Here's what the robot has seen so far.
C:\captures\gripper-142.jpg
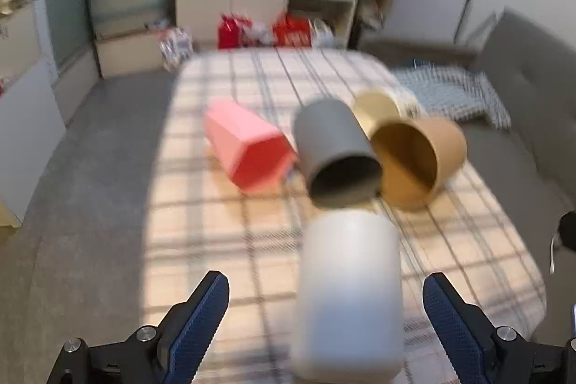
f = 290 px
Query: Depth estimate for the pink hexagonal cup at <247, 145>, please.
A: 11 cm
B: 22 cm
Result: B
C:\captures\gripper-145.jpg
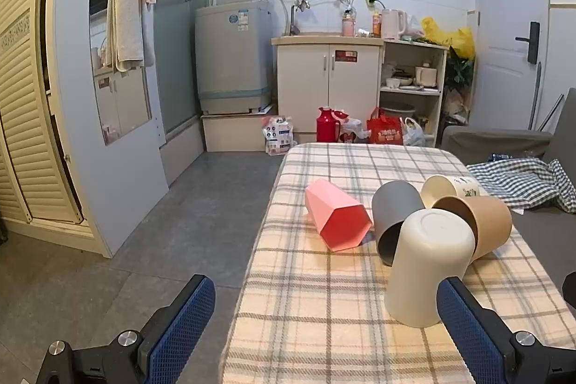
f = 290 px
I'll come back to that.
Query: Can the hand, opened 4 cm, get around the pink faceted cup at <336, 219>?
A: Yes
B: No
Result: B
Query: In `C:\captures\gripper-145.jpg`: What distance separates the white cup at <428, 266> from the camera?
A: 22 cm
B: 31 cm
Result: A
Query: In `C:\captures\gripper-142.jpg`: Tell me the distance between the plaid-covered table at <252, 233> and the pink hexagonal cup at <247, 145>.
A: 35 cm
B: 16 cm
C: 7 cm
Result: C
